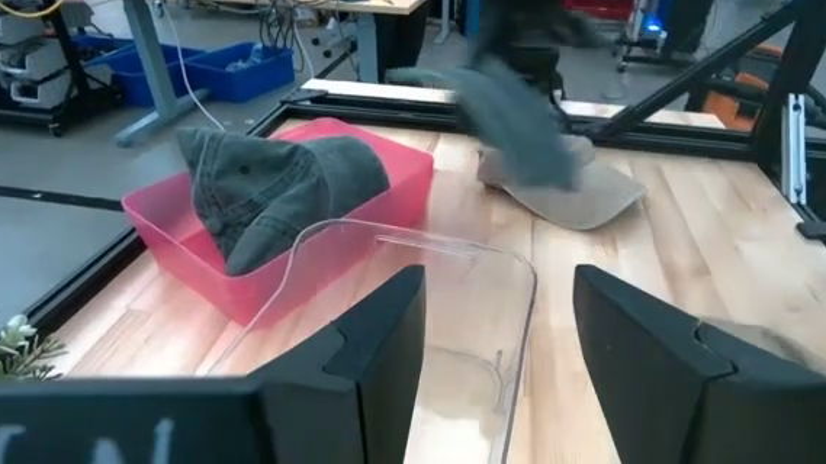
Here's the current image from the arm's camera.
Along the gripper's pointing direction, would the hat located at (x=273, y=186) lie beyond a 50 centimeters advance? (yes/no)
No

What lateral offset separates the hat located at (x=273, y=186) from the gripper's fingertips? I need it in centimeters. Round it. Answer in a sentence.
The left/right displacement of the hat located at (x=273, y=186) relative to the tool tip is 19 centimeters left.

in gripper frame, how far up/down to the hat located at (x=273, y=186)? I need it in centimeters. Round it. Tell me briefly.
The gripper should go 8 centimeters down.

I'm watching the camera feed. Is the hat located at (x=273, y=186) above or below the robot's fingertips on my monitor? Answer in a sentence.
The hat located at (x=273, y=186) appears above the robot's fingertips in the photo.

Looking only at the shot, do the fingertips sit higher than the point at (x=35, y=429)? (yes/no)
Yes.

